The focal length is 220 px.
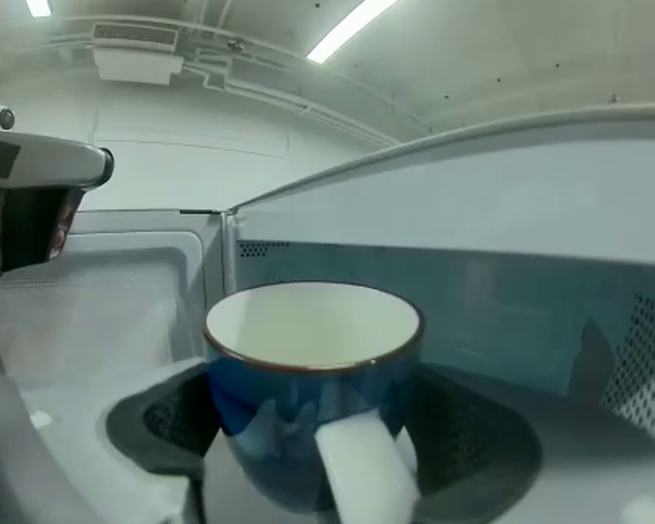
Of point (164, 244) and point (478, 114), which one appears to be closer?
point (164, 244)

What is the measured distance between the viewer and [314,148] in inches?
140.82

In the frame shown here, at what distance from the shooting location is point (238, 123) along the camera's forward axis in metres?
2.748

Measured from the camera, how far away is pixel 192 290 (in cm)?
22.1

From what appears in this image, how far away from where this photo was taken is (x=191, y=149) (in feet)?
7.979

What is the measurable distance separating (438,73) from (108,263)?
487.5 cm

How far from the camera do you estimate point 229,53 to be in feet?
6.285

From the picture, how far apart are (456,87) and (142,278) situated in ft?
17.456

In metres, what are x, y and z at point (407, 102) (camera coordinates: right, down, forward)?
(1.796, -3.440, 4.089)

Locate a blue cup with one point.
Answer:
[269, 431]

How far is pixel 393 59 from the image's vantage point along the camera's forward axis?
9.190 ft

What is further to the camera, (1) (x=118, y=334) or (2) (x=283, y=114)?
(2) (x=283, y=114)

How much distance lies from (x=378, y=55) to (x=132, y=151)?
12.620 feet

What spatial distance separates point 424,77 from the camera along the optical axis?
3.181 m

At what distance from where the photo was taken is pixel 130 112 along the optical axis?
73.41 inches

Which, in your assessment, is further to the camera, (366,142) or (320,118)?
(366,142)

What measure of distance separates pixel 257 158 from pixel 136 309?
3326mm

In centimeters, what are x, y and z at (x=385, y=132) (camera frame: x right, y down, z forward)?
(129.6, -280.5, 435.8)
